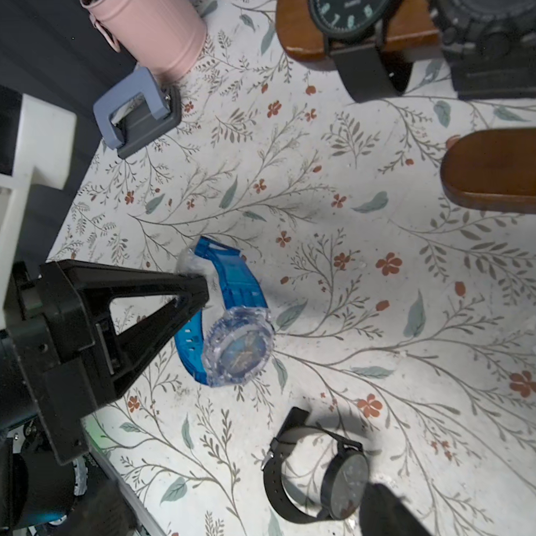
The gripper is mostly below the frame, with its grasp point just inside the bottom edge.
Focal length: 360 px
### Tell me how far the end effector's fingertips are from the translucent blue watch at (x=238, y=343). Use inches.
2.9

